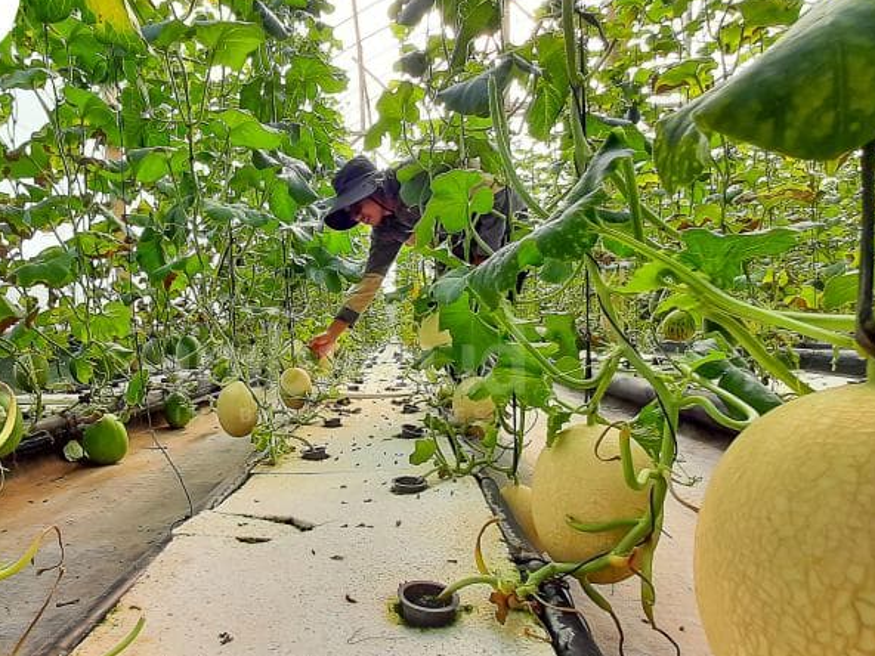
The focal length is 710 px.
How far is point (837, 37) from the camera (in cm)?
32.9
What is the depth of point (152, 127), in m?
1.644
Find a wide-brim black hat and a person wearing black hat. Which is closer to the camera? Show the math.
Wide-brim black hat: pixel (351, 191), depth: about 208.4 cm
Person wearing black hat: pixel (393, 234), depth: about 232.7 cm
Compare the depths: 208.4 < 232.7
Closer to the camera: wide-brim black hat
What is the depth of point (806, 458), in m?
0.398
